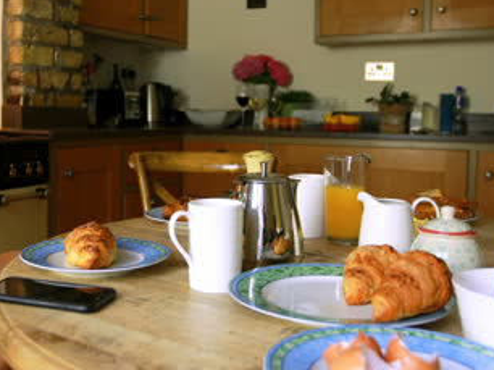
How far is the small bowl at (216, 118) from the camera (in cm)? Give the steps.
Opposite edges: (186, 117), (240, 118)
Actual size ≈ 33.7 cm
Size in pixels = √((240 − 186)² + (118 − 117)²) = 54 px
Focal length ≈ 590 px
Depth = focal length × actual size ÷ size in pixels = 590 × 33.7 ÷ 54 = 368.2 cm
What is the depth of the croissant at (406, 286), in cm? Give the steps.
Opposite edges: (372, 294), (452, 294)
Actual size ≈ 8.8 cm
Size in pixels = 452 − 372 = 80 px
Depth = focal length × actual size ÷ size in pixels = 590 × 8.8 ÷ 80 = 64.9 cm
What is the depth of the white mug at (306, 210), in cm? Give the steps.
Opposite edges: (306, 173), (307, 238)
Actual size ≈ 12.4 cm
Size in pixels = √((307 − 306)² + (238 − 173)²) = 65 px
Depth = focal length × actual size ÷ size in pixels = 590 × 12.4 ÷ 65 = 112.6 cm
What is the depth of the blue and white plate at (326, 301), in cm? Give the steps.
Opposite edges: (230, 296), (453, 296)
Actual size ≈ 28.0 cm
Size in pixels = 453 − 230 = 223 px
Depth = focal length × actual size ÷ size in pixels = 590 × 28.0 ÷ 223 = 74.1 cm
